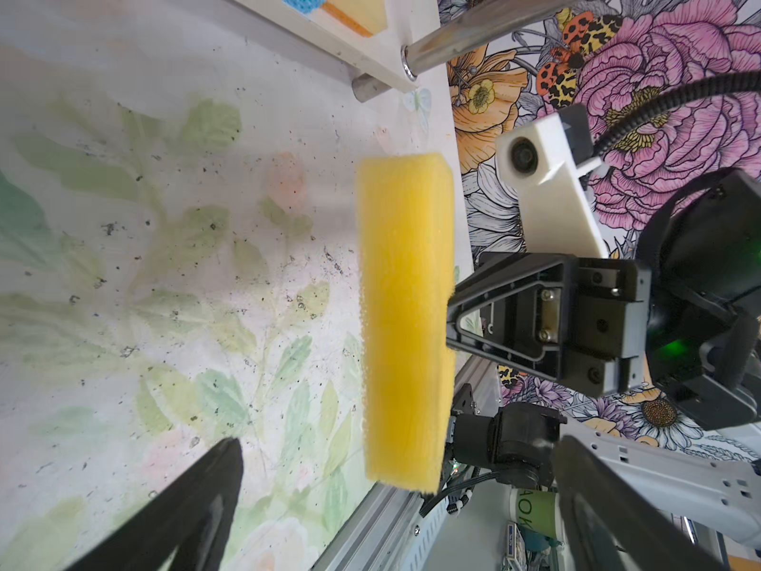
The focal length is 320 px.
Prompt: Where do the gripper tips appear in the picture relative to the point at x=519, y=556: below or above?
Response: Above.

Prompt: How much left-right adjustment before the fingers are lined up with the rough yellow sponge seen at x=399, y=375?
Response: 0.1 centimetres to the right.

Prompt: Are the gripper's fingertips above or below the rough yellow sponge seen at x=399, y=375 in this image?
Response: Below.

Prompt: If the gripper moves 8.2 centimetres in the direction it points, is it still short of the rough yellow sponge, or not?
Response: No.

